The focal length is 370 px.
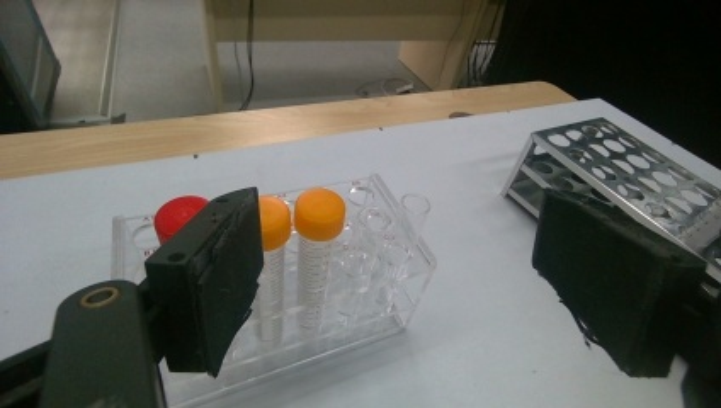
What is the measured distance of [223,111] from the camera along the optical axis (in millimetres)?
1577

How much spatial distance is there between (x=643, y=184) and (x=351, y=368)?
0.258 m

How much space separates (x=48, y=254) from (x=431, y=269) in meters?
0.258

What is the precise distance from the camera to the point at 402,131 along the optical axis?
0.427 meters

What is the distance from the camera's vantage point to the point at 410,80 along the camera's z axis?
2.085 meters

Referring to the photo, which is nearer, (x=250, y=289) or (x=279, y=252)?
(x=250, y=289)

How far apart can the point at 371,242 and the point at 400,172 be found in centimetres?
17.6

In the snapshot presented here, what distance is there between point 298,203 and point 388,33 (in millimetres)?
1587

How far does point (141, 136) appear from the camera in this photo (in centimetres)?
38.9

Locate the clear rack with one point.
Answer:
[374, 281]

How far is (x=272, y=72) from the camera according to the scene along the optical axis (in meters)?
1.947

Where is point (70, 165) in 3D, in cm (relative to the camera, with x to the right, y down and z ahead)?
(-27.2, -3.6, 34.4)

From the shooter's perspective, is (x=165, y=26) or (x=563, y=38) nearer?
(x=563, y=38)

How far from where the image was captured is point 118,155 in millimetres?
363

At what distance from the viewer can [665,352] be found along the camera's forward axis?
68mm

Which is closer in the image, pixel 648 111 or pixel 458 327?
pixel 458 327

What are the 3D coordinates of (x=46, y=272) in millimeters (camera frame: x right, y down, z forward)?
(-207, 45, 242)

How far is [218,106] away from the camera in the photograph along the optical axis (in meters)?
1.553
